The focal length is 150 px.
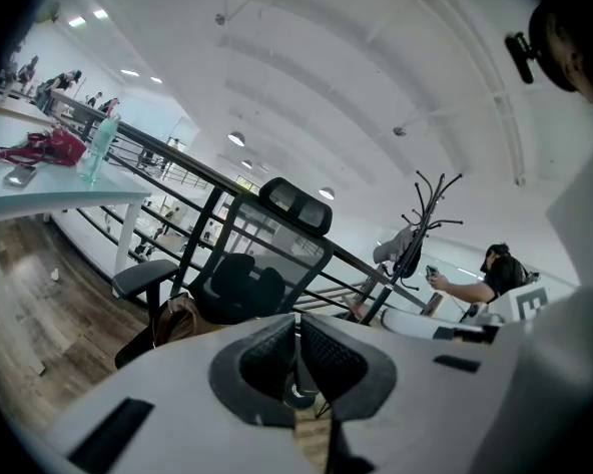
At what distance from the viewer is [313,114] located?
3055 mm

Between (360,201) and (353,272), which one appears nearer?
(353,272)

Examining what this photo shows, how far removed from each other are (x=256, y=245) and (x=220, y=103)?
5059mm

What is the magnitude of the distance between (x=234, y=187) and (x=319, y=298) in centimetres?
95.1

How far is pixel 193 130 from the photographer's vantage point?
3.913 metres

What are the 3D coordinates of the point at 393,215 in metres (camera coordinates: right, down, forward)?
(2.904, -0.631, 4.065)

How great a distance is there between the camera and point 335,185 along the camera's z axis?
4.952 meters

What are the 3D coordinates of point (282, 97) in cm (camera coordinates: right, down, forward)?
(-32.0, -337.3, 285.8)

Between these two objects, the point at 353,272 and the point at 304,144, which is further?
the point at 304,144

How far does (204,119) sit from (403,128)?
18.038 feet

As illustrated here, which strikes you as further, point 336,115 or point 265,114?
point 265,114

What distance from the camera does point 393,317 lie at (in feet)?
0.421

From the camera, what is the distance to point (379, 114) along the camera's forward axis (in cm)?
223.1

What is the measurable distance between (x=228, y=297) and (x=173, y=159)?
81.7cm

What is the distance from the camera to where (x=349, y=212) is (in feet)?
15.234

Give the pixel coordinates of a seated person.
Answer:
(508, 276)

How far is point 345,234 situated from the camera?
4.736 metres

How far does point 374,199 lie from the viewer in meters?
4.340

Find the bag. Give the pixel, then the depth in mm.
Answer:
(177, 320), 304 mm
